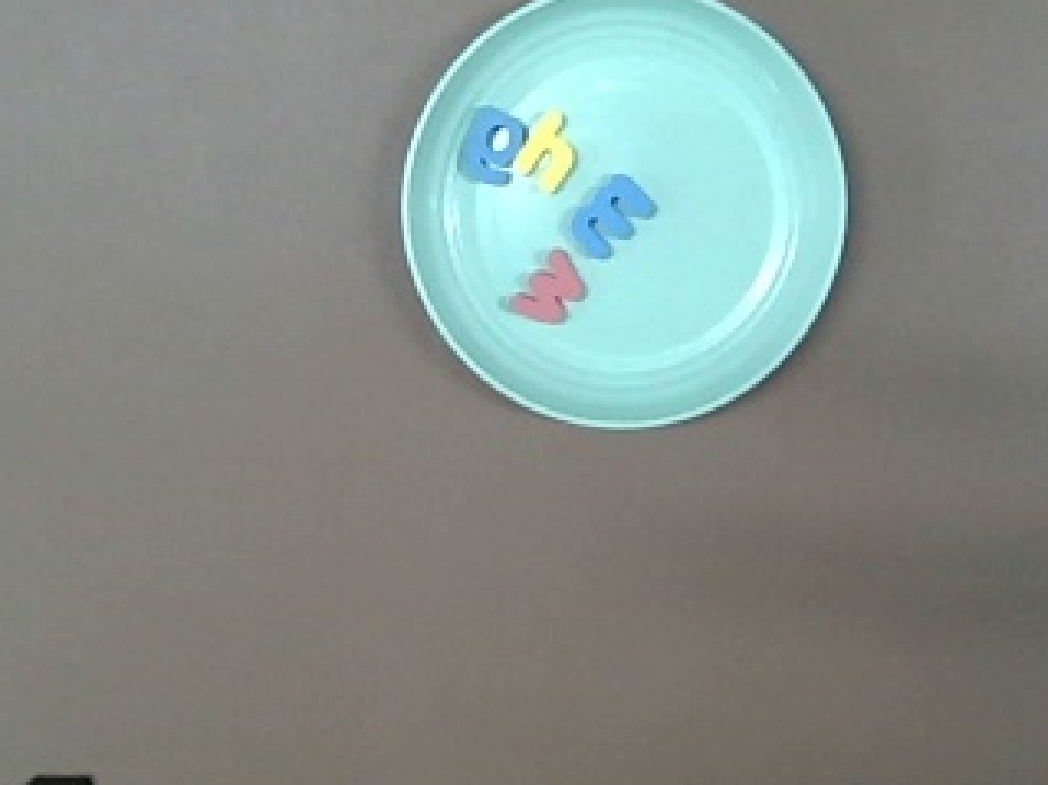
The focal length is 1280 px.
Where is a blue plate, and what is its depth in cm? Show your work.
Position in the image: (622, 192)
Endpoints: (468, 362), (781, 49)
Apparent size = sqrt((781 - 468)^2 + (362 - 49)^2) = 443 px
Actual size ≈ 19.9 cm
Depth = focal length * actual size / apparent size = 1280 * 19.9 / 443 = 57.5 cm
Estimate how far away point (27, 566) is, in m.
0.632
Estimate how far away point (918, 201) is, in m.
0.591
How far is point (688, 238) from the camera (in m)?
0.592
